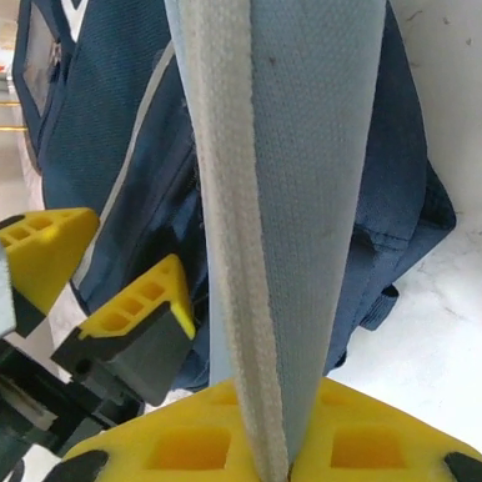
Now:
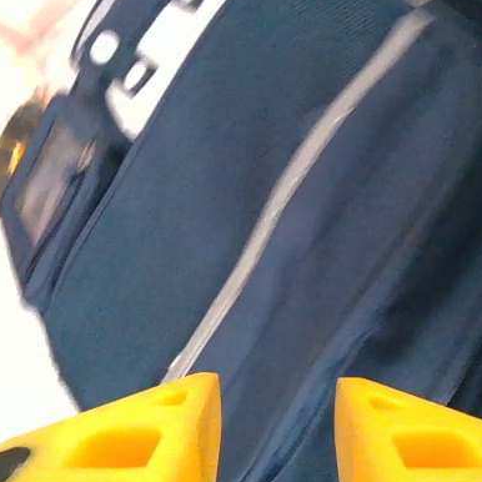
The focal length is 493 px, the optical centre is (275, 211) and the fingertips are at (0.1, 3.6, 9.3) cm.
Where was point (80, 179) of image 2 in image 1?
[56, 80]
